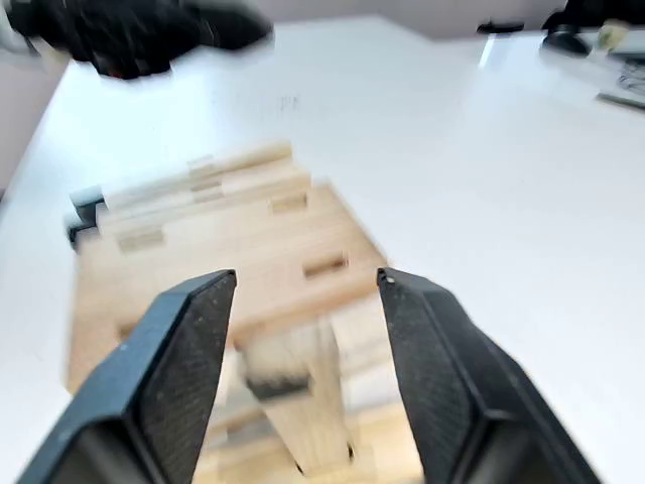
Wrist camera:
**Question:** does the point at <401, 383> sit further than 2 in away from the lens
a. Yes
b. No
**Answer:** a.

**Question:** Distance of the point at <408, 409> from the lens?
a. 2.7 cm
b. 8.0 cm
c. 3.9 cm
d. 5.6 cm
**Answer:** b.

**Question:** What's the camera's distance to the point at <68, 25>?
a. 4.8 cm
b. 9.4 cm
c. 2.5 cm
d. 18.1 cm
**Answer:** d.

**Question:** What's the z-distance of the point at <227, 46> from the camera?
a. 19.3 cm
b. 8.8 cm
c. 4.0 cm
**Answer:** a.

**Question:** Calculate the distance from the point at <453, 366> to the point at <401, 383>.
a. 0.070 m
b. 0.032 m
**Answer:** b.

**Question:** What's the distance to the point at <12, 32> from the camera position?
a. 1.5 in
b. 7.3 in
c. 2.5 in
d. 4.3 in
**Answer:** b.

